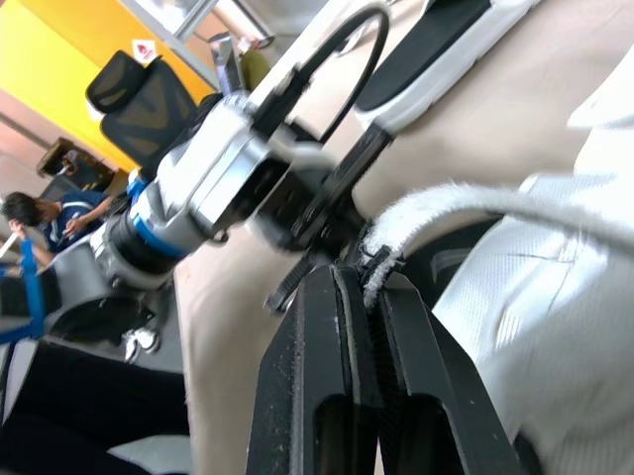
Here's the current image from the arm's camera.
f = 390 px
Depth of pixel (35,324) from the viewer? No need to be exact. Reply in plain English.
Seen from the camera, pixel (35,324) lies at a depth of 0.28 m.

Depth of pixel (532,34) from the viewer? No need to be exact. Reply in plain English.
Seen from the camera, pixel (532,34) lies at a depth of 0.27 m.

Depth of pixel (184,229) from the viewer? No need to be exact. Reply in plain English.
Seen from the camera, pixel (184,229) lies at a depth of 0.26 m.

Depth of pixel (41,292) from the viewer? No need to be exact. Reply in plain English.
Seen from the camera, pixel (41,292) lies at a depth of 0.28 m.

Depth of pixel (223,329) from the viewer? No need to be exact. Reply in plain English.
Seen from the camera, pixel (223,329) lies at a depth of 0.34 m.

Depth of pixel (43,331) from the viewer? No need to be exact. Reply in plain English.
Seen from the camera, pixel (43,331) lies at a depth of 0.28 m.

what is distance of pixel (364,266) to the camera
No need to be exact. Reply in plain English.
By my estimate, pixel (364,266) is 0.08 m from the camera.

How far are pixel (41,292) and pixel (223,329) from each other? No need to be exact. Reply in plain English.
Pixel (223,329) lies at a distance from pixel (41,292) of about 0.14 m.

